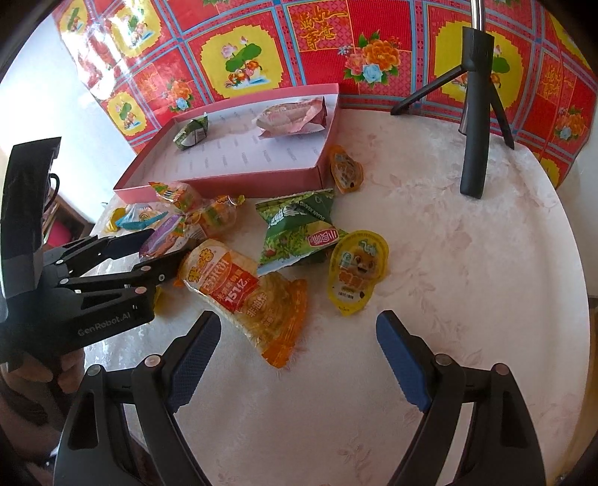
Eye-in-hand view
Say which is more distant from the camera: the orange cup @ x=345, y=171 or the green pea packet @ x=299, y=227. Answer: The orange cup is deeper.
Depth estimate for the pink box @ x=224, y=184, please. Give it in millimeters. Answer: The camera is 177 millimeters from the pink box @ x=224, y=184.
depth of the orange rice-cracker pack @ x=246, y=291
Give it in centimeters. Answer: It's 12.8 centimeters away.
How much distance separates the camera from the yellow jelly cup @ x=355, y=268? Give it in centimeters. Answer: About 12.8 centimeters.
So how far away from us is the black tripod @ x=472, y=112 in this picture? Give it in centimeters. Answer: It's 12.4 centimeters away.
